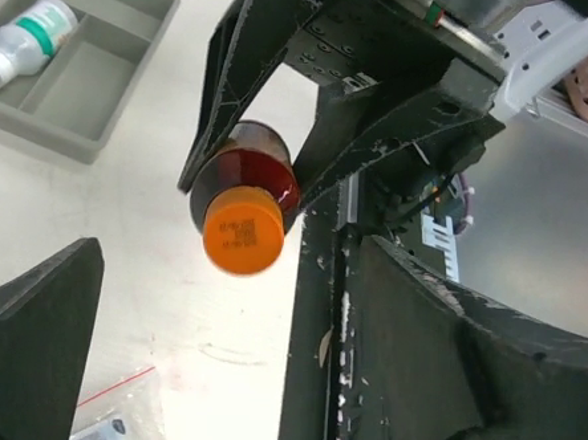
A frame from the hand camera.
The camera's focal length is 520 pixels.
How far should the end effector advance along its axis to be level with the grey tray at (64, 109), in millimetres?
264 mm

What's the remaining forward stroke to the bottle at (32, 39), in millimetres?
293 mm

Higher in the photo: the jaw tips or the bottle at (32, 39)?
the bottle at (32, 39)

